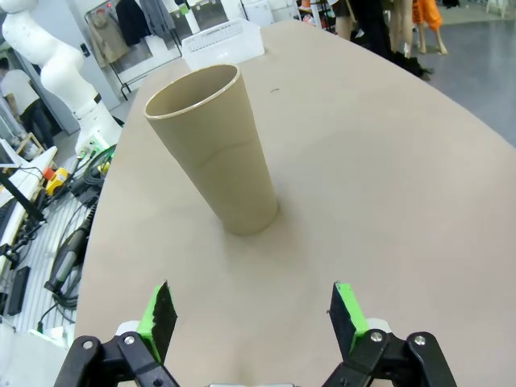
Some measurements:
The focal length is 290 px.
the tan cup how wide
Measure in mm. 71 mm
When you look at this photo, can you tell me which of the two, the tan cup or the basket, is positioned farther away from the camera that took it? the basket
